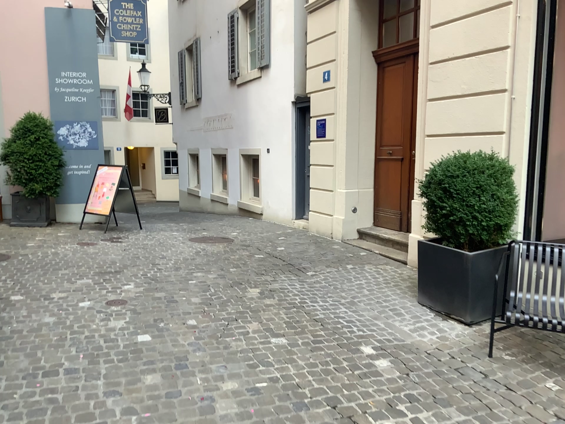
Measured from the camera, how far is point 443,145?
489 cm

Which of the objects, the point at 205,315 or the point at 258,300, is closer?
the point at 205,315

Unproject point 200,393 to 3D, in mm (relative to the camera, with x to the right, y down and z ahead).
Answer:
(-424, 997, 2594)

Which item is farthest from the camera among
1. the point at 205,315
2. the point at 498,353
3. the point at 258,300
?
the point at 258,300

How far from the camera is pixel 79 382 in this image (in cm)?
262

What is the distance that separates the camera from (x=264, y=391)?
266 centimetres

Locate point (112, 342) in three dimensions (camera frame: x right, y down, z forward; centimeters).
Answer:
(-110, 87, 314)

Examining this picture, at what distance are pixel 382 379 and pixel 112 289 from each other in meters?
2.49

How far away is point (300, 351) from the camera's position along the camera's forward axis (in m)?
3.20

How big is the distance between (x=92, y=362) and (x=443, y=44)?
4.34 meters

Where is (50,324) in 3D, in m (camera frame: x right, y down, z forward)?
(-1.61, 0.80, 3.33)

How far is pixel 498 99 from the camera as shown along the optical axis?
4312mm

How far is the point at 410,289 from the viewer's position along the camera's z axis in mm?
4719

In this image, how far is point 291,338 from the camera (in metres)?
3.41

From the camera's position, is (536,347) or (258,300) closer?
(536,347)

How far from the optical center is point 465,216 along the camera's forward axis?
3840 millimetres

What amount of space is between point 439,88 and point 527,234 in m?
1.71

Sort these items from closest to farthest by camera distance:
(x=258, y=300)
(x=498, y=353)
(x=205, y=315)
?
(x=498, y=353)
(x=205, y=315)
(x=258, y=300)

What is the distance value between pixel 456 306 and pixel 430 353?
2.67 feet

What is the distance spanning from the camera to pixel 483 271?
381cm

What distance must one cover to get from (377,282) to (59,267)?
326 cm

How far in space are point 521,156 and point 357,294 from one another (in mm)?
1910
